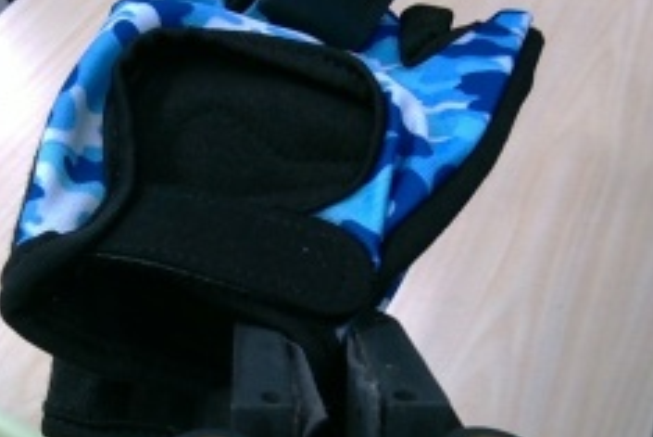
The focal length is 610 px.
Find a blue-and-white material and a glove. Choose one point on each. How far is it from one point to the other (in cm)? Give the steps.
Blue-and-white material: pixel (443, 96), depth ≈ 9.9 cm
Glove: pixel (262, 160), depth ≈ 9.6 cm
Offset in the image plane ≈ 3.2 cm
Depth offset = 9.9 - 9.6 = 0.3 cm
Total distance = √(offset in the image plane² + depth offset²) = √(3.2² + 0.3²) = 3.2 cm
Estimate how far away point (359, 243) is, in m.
0.084
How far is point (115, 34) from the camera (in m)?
0.097
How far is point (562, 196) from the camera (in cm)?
29.0
